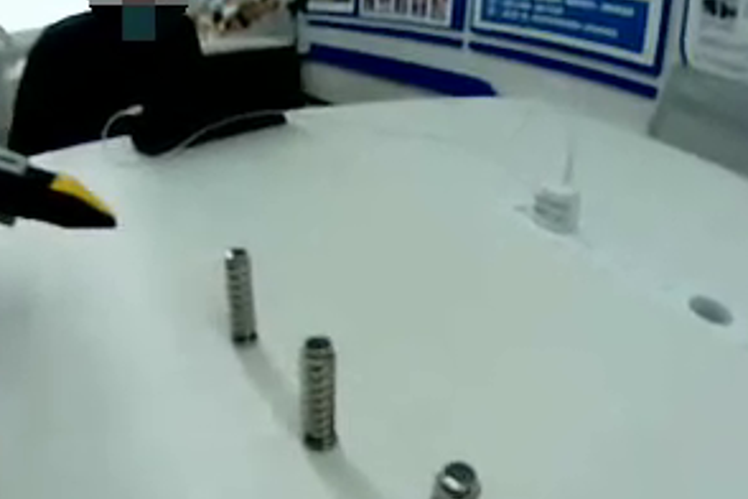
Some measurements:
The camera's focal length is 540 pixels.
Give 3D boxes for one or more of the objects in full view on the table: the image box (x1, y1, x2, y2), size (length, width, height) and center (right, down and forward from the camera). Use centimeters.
silver metal spring: [300, 336, 338, 451]; [1.4, 1.1, 5.6]; [-2.4, 6.4, 22.4] cm

